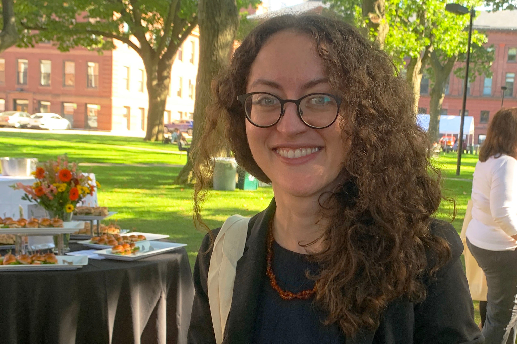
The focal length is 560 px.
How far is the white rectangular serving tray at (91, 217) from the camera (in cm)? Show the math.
Endpoints: (72, 217), (116, 213)
Actual size ≈ 36.3 cm
Size in pixels = √((116 - 72)² + (217 - 213)²) = 44 px
Depth = focal length · actual size / size in pixels = 560 · 36.3 / 44 = 462.0 cm
